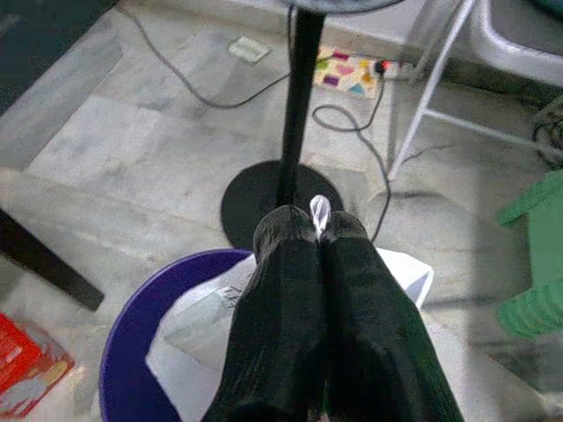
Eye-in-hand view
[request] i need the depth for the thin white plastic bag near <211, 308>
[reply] Maybe 11.0 cm.
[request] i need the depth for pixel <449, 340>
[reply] Maybe 72.7 cm.
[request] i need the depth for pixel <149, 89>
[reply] Maybe 100.6 cm.
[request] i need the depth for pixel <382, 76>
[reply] Maybe 109.5 cm.
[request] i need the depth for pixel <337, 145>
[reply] Maybe 95.6 cm.
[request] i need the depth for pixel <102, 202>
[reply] Maybe 82.6 cm.
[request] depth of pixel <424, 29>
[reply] Approximately 103.6 cm.
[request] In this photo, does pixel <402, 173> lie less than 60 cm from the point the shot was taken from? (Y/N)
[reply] N
